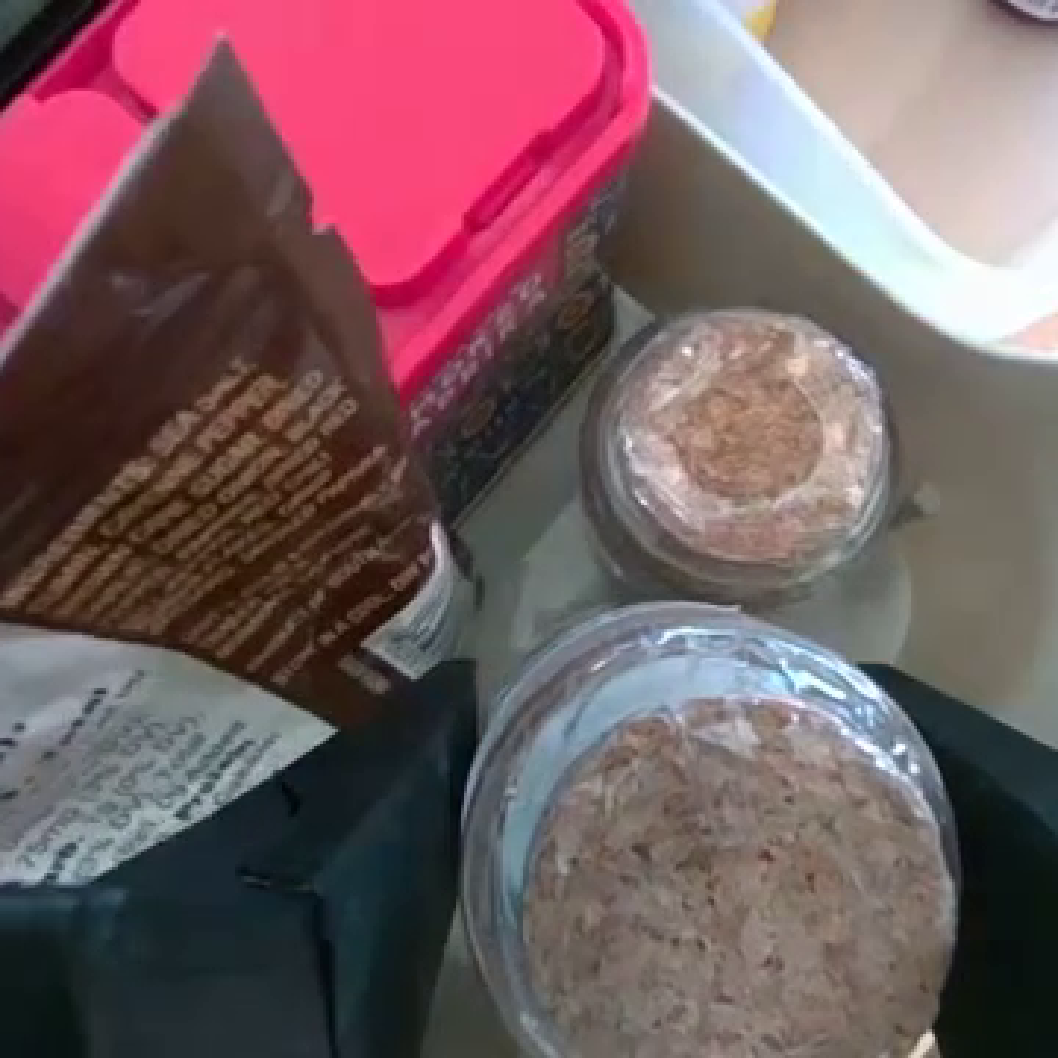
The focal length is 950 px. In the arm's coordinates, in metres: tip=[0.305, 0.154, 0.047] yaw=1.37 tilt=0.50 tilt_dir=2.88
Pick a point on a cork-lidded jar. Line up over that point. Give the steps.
Cork-lidded jar: at (718, 847)
Going straight down, the gripper lands at: (660, 704)
Offset right in the image ≈ -0.002 m
Offset up in the image ≈ -0.009 m
Image right, in the arm's axes = (cos(yaw), sin(yaw)) = (cos(1.37), sin(1.37)) = (0.199, 0.980)
Image up, in the arm's axes = (-sin(yaw), cos(yaw)) = (-0.980, 0.199)
Move = offset right × image right + offset up × image up = -0.002 × (0.199, 0.980) + (-0.009) × (-0.980, 0.199) = (0.008, -0.004) m
Goal = tip + move = (0.305, 0.154) + (0.008, -0.004) = (0.313, 0.150) m
Distance to move = √(0.008² + (-0.004)²) = 0.009 m
Lined up already (within 0.02 m)? 0.009 < 0.02, so yes
